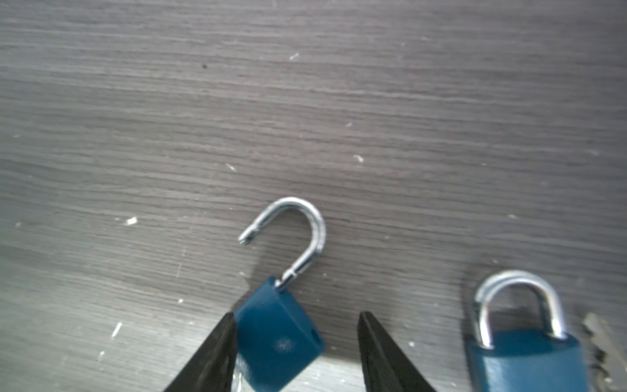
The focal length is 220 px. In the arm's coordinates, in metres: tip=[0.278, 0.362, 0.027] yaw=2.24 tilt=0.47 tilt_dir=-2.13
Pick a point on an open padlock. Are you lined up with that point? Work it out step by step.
Open padlock: at (278, 339)
Spot straight below the gripper: (297, 324)
Offset right in the image ≈ -0.006 m
Offset up in the image ≈ -0.001 m
Image right, in the arm's axes = (cos(yaw), sin(yaw)) = (cos(2.24), sin(2.24)) = (-0.620, 0.784)
Image up, in the arm's axes = (-sin(yaw), cos(yaw)) = (-0.784, -0.620)
Move = offset right × image right + offset up × image up = -0.006 × (-0.620, 0.784) + (-0.001) × (-0.784, -0.620) = (0.005, -0.004) m
Target = tip + move = (0.278, 0.362) + (0.005, -0.004) = (0.283, 0.358) m
Distance to move = √(0.005² + (-0.004)²) = 0.006 m
Lined up (within 0.02 m)? 0.006 < 0.02, so yes
